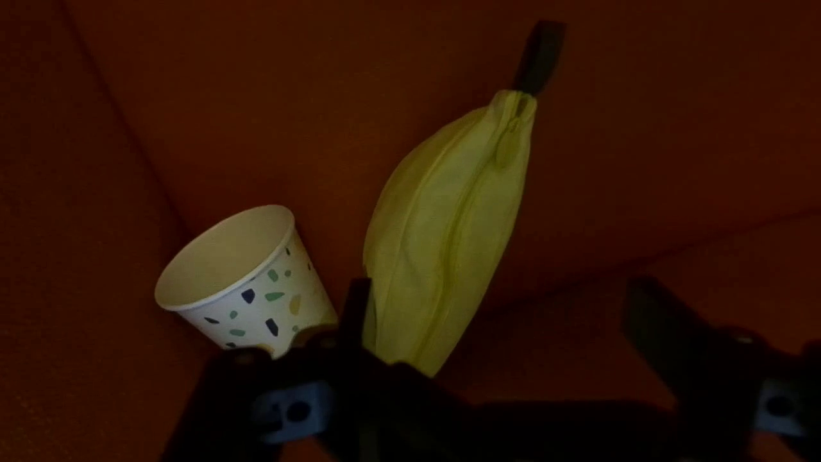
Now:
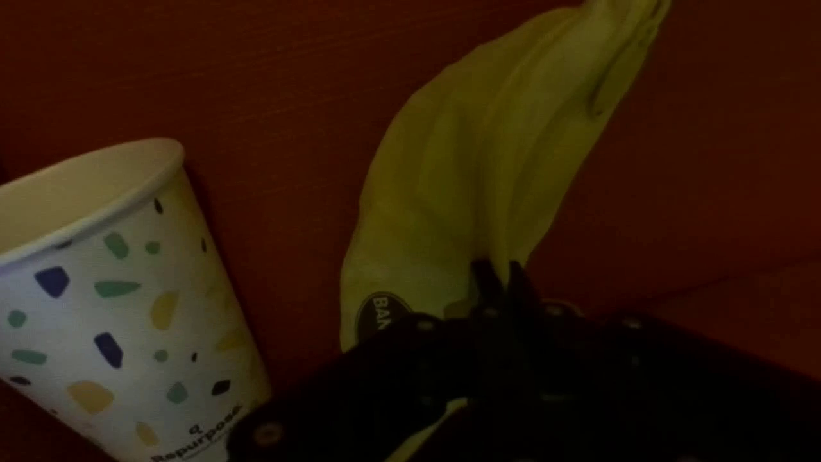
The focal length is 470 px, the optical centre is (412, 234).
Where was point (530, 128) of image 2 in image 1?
[483, 191]
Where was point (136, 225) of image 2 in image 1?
[280, 263]
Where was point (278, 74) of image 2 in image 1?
[338, 156]
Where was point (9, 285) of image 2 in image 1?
[231, 299]
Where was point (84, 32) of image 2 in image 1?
[229, 149]
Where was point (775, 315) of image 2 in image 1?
[703, 276]
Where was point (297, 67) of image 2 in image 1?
[349, 151]
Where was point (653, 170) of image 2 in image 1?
[596, 183]
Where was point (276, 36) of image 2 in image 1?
[335, 135]
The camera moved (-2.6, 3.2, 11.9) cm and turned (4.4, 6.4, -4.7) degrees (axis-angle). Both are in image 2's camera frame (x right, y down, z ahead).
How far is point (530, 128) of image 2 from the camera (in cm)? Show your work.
Same point in image 1: (483, 191)
Lens distortion: small
Corrected for the turn = (483, 191) rotated by (-4.4, -6.4, 4.7) degrees = (432, 231)
Parallax in y = 231 - 128 = 103 px
Pixels from centre = 231 - 234 = -3 px
Depth = (focal length × move down - pixels from centre × move ahead) / parallax = (470 × 3.2 - (-3) × 11.9) / 103 = (1504 - (-35.7)) / 103 = 1539.7 / 103 = 14.9 cm
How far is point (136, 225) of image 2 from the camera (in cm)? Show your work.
Same point in image 1: (280, 263)
Lens distortion: small
Corrected for the turn = (280, 263) rotated by (-4.4, -6.4, 4.7) degrees = (217, 288)
Parallax in x = 217 - 136 = 81 px
Pixels from centre = 217 - 412 = -195 px
Depth = (focal length × move right - pixels from centre × move ahead) / parallax = (470 × (-2.6) - (-195) × 11.9) / 81 = (-1222 - (-2320.5)) / 81 = 1098.5 / 81 = 13.6 cm
